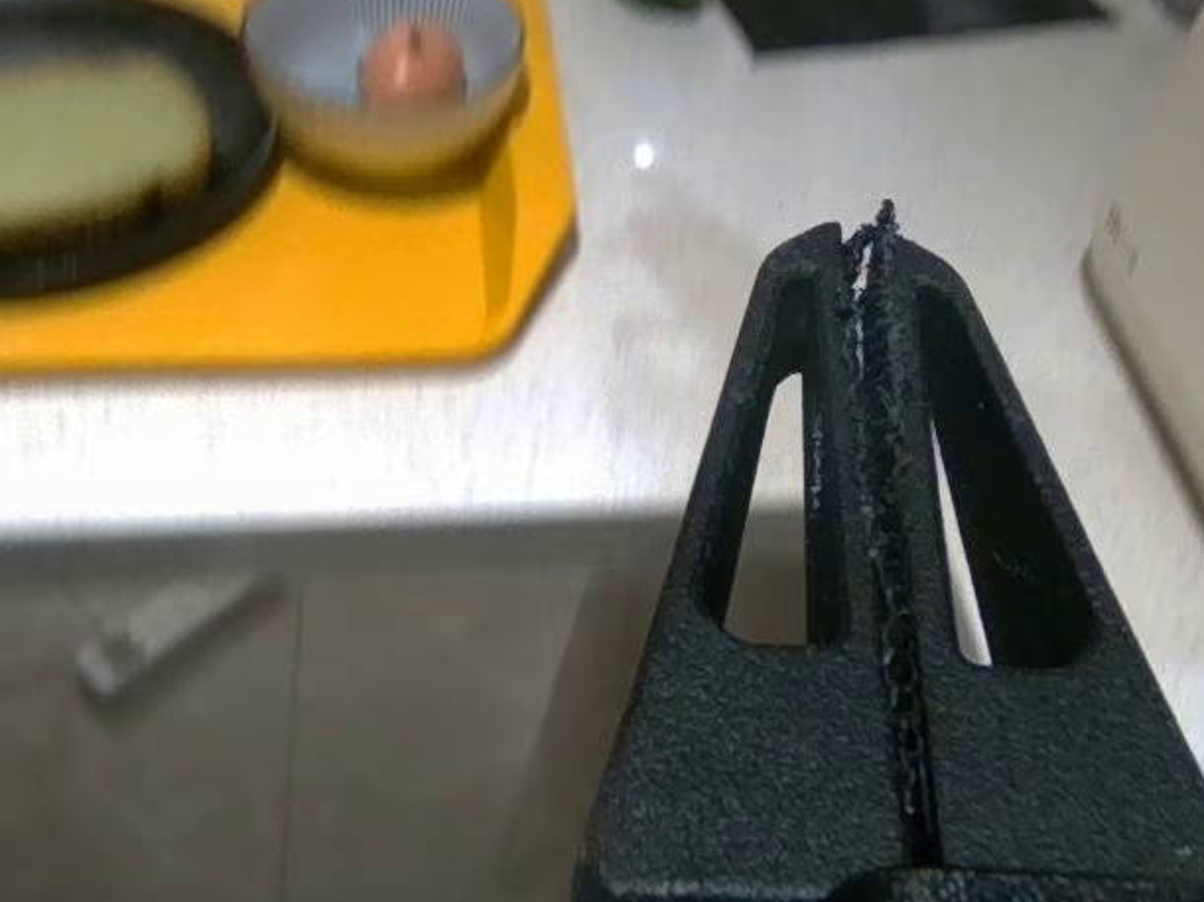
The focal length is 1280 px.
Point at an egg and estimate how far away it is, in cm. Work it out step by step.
Pixel: (414, 60)
Edges: (362, 70), (461, 57)
Apparent span = √((461 - 362)² + (70 - 57)²) = 100 px
True span ≈ 4.2 cm
Distance = focal length × true span / apparent span = 1280 × 4.2 / 100 = 53.8 cm
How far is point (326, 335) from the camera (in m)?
0.490
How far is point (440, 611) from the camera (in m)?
1.353
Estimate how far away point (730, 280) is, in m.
0.548
